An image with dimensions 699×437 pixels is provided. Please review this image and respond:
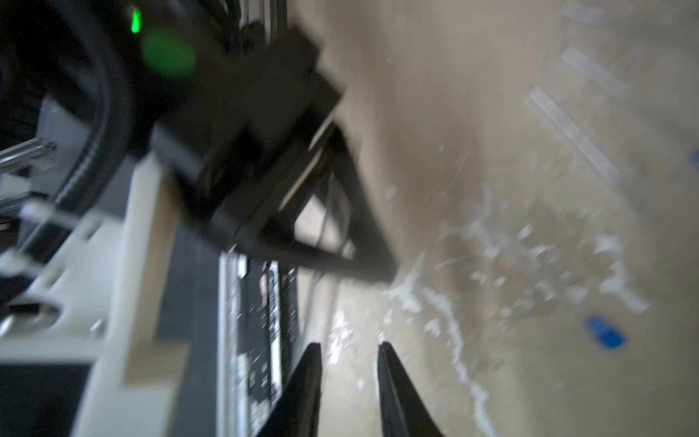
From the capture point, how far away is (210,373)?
316 millimetres

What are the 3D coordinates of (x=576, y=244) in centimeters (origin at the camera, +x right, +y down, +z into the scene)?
(20.9, 2.3, 22.8)

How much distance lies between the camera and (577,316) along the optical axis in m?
0.220

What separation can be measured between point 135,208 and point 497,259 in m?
0.275

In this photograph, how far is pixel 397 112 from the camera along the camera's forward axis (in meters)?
0.300

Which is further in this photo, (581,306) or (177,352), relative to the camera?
(581,306)

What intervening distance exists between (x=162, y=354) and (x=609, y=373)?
1.043 feet

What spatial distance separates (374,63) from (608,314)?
344mm

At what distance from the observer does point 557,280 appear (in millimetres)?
228

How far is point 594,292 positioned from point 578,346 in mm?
47

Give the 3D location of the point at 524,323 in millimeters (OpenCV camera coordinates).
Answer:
(163, 92, 231)

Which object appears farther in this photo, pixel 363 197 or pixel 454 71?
pixel 454 71

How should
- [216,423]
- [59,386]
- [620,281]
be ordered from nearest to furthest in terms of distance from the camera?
[59,386] → [620,281] → [216,423]

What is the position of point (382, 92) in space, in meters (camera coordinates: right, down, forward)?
(0.041, -0.148, 0.310)

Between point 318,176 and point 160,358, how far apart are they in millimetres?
86

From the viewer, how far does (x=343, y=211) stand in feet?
0.457

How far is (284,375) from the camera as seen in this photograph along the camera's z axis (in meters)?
0.295

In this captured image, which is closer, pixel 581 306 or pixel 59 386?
pixel 59 386

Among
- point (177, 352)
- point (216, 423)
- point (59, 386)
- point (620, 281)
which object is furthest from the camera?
point (216, 423)

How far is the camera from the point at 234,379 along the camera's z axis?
306 millimetres

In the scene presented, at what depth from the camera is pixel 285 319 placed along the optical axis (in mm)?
304

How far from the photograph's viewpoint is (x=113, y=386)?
0.217 ft

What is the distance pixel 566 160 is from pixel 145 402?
0.335m
